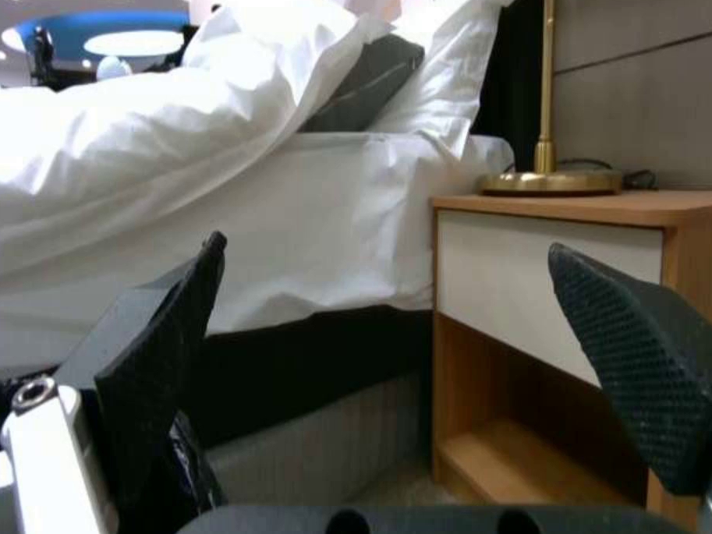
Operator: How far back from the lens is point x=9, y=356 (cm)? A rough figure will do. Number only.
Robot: 39
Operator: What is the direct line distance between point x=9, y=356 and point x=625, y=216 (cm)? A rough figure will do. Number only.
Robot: 63
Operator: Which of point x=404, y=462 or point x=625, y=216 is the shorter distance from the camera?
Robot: point x=625, y=216
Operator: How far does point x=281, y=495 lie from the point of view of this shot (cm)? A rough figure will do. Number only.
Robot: 61
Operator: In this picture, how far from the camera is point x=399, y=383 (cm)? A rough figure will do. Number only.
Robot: 73
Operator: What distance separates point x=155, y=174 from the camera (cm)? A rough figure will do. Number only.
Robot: 43
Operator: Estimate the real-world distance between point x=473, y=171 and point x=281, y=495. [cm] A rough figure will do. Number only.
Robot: 53
